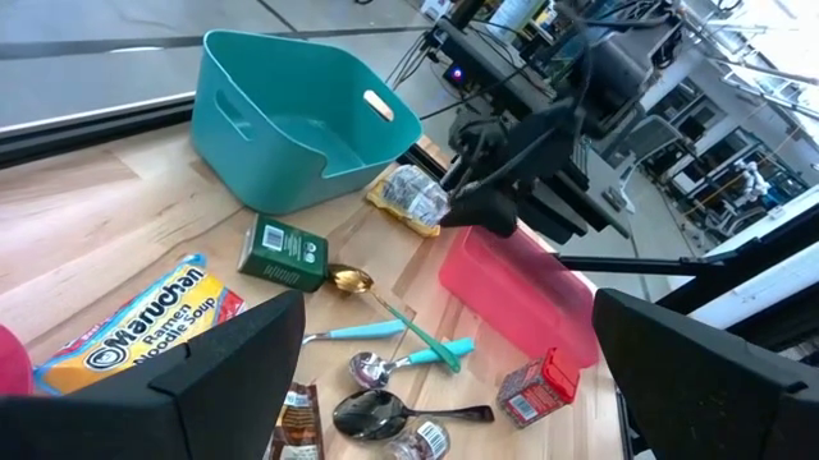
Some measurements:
**Question:** Which side of the image would the small green box at (283,257) move toward on its way to the small spice jar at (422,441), the left or the right?
A: right
B: left
**Answer:** A

**Question:** Compared with 10 cm, is the small green box at (283,257) wider?
A: Yes
B: No
**Answer:** B

**Question:** The small spice jar is the goal: which vertical direction on screen gets the small green box at (283,257) there?
A: down
B: up
**Answer:** A

**Question:** Considering only the image's vertical axis, to reach the brown packet, which way does the small green box at (283,257) need to move?
A: up
B: down
**Answer:** B

